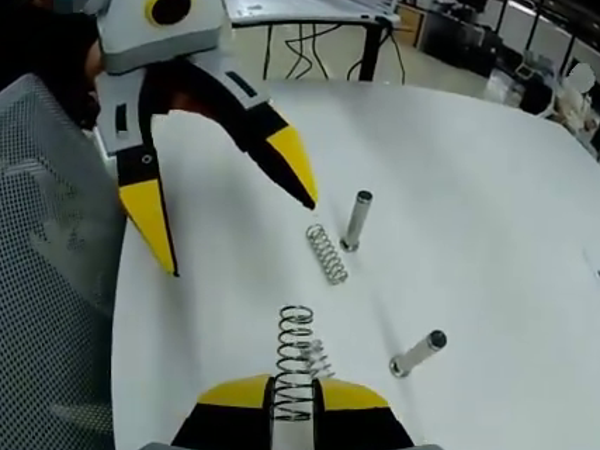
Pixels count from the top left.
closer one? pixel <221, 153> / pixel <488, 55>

pixel <221, 153>

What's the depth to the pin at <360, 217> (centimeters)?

22.2 centimetres

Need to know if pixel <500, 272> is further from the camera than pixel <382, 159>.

no

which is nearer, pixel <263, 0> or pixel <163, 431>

pixel <163, 431>

